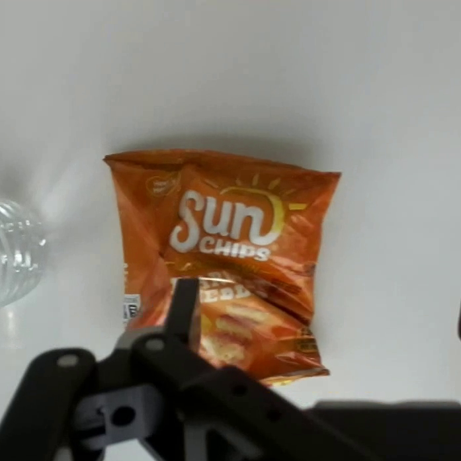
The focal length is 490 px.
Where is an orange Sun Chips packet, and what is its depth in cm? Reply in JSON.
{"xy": [225, 262], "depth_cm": 27.0}
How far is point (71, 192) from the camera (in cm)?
30.1
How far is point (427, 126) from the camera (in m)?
0.281
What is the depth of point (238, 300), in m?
0.264
